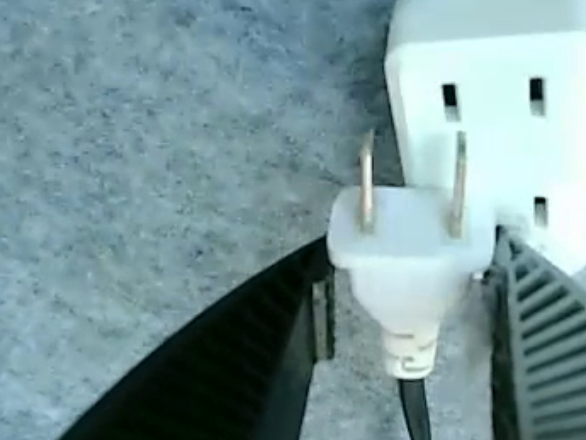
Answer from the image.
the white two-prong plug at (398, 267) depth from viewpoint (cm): 12.1
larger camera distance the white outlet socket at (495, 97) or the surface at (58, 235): surface at (58, 235)
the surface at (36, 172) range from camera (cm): 15.7
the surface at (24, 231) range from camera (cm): 16.9
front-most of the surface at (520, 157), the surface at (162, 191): surface at (520, 157)
